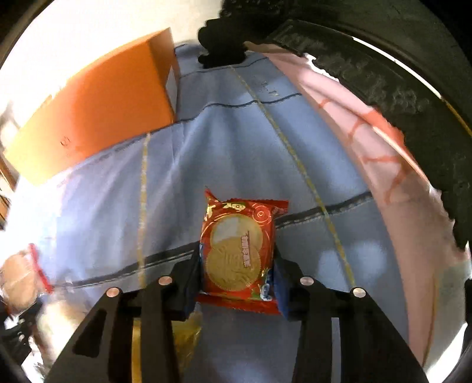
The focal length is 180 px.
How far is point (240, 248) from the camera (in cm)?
9.8
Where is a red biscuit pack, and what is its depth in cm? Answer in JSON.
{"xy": [237, 253], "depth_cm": 9.7}
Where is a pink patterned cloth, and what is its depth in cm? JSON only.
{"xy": [369, 141], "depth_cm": 16.6}
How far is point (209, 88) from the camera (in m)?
0.238
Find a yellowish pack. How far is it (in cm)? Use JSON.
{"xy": [183, 333], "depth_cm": 9.2}
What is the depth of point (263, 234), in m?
0.100
